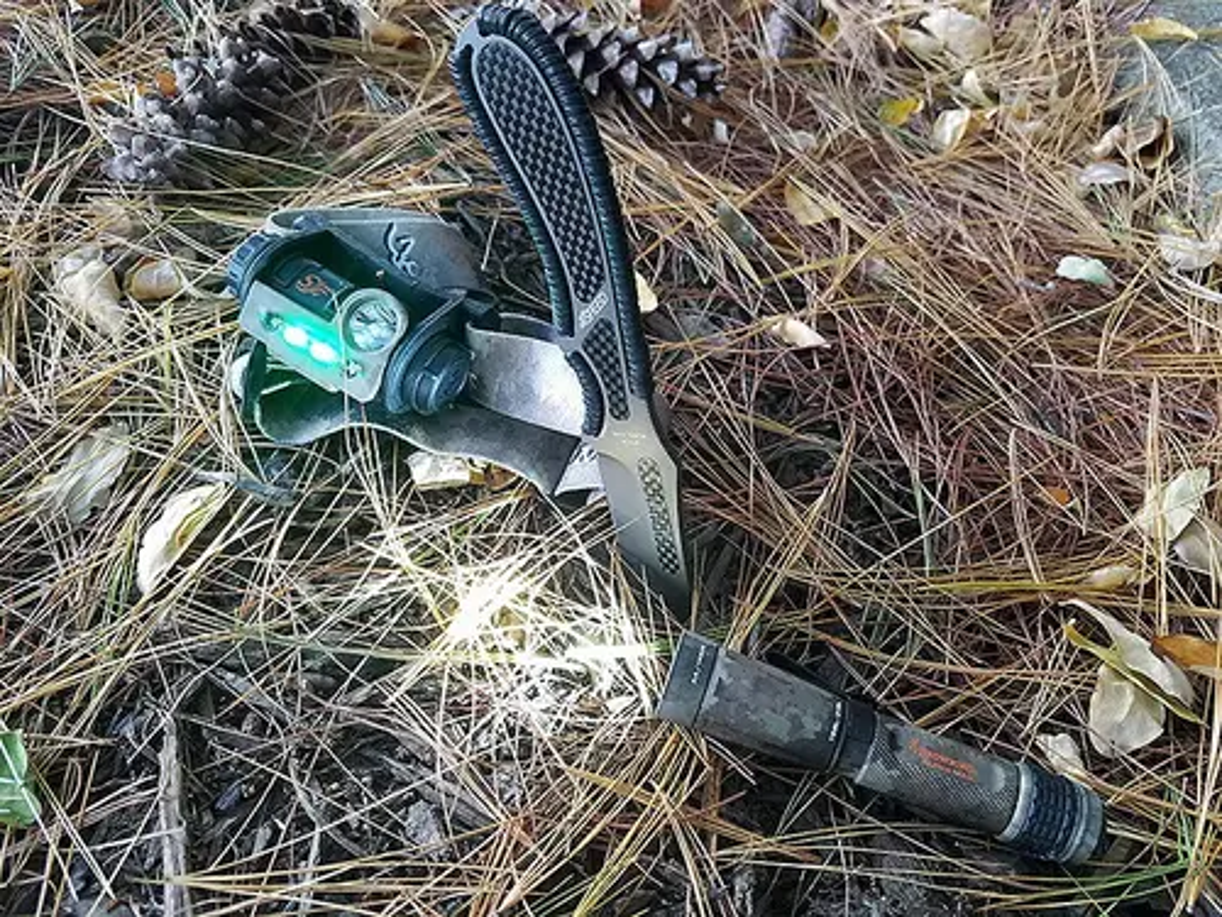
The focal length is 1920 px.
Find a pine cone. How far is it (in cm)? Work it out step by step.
Location: (634, 62)
Edges: (543, 25), (722, 89)
Span in the image = √((722 - 543)² + (89 - 25)²) = 190 px
Actual span ≈ 7.1 cm
Distance = focal length · actual span / span in the image = 1920 · 7.1 / 190 = 71.7 cm
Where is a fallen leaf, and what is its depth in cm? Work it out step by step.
Location: (1137, 661)
Edges: (1066, 602), (1198, 715)
Span in the image = √((1198 - 1066)² + (715 - 602)²) = 174 px
Actual span ≈ 5.3 cm
Distance = focal length · actual span / span in the image = 1920 · 5.3 / 174 = 58.5 cm
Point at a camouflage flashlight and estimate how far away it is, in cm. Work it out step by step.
Location: (878, 751)
Edges: (673, 673), (1098, 835)
Span in the image = √((1098 - 673)² + (835 - 673)²) = 455 px
Actual span ≈ 13.5 cm
Distance = focal length · actual span / span in the image = 1920 · 13.5 / 455 = 57.0 cm
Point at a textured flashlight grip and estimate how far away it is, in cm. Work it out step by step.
Location: (939, 776)
Edges: (868, 751), (1015, 805)
Span in the image = √((1015 - 868)² + (805 - 751)²) = 157 px
Actual span ≈ 4.6 cm
Distance = focal length · actual span / span in the image = 1920 · 4.6 / 157 = 56.3 cm
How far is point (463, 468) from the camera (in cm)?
62.7
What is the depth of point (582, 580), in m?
0.614
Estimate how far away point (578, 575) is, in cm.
61.5
